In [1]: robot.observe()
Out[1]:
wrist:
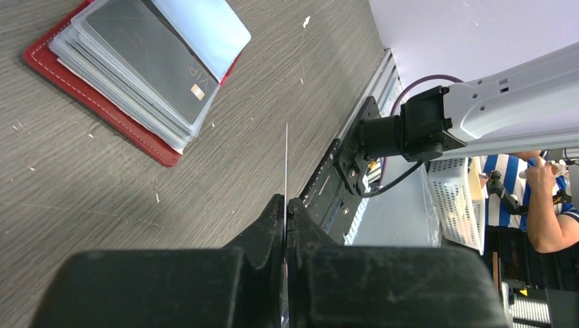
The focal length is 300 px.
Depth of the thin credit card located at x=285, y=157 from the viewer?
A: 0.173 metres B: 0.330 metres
B
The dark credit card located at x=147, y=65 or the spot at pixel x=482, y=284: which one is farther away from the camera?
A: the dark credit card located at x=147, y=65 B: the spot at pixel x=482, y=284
A
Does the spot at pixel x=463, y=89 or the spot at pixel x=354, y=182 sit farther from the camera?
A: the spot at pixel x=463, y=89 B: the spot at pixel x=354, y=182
B
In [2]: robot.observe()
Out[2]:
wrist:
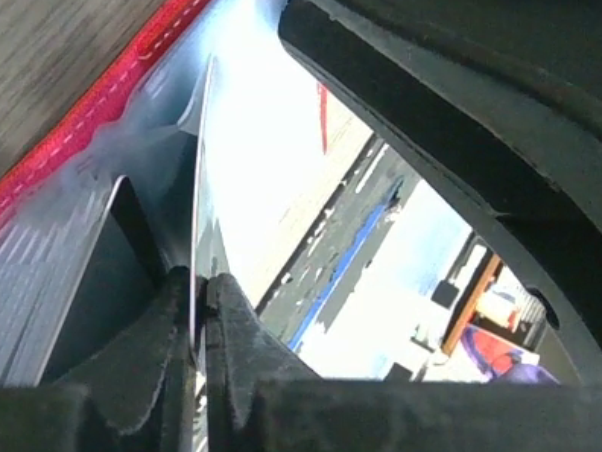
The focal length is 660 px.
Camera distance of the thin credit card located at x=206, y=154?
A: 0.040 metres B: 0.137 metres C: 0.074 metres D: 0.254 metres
B
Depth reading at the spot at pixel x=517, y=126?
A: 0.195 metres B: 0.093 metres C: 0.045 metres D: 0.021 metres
B
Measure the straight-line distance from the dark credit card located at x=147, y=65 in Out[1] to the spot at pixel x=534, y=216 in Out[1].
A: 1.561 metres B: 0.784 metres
A
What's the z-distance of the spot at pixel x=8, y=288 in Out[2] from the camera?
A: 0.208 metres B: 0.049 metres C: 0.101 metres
C
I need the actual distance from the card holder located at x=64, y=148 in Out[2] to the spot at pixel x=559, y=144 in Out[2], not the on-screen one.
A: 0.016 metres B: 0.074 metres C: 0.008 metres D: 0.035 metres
B
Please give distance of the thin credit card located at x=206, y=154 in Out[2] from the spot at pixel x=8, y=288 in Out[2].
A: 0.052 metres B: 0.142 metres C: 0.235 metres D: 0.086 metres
A
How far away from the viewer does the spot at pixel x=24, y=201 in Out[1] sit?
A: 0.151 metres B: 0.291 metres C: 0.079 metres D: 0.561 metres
A
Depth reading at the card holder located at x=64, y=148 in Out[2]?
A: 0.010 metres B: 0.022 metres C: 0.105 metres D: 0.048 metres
C
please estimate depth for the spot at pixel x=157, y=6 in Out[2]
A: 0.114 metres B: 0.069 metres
A
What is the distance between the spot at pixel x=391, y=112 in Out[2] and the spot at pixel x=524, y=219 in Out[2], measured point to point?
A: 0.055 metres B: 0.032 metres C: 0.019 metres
B
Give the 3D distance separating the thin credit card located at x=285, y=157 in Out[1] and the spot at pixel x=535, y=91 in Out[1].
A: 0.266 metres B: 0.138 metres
A
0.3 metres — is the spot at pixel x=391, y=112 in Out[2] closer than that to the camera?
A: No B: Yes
B
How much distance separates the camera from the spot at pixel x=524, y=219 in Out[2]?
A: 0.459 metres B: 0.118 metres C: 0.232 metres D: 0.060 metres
B
